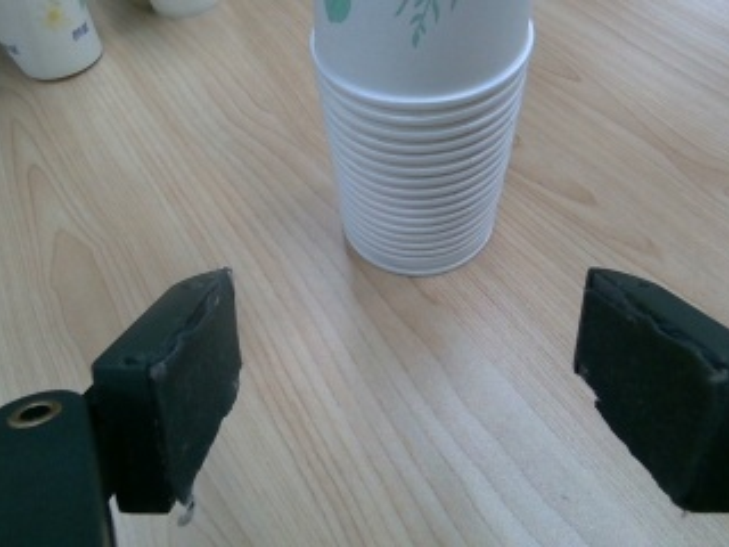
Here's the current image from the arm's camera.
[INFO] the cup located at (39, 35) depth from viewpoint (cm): 30
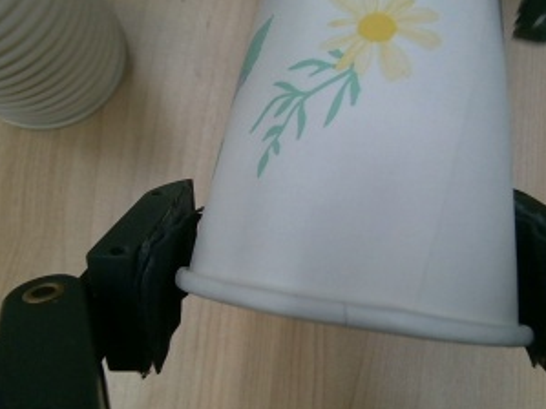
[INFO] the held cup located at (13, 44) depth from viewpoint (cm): 13
